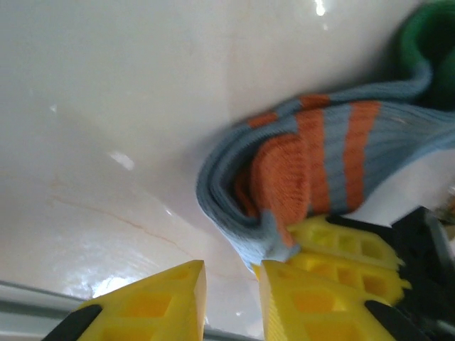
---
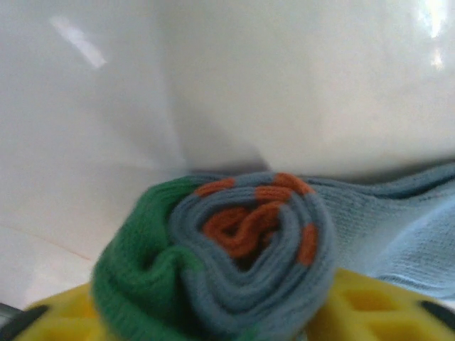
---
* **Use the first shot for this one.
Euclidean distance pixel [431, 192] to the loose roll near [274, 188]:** 18.9 centimetres
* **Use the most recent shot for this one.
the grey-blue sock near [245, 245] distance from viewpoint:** 7.7 centimetres
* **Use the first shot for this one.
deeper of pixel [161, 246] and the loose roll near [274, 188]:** Pixel [161, 246]
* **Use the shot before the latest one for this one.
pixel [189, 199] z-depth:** 11.8 centimetres
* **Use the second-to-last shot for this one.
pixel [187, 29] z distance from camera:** 7.1 centimetres
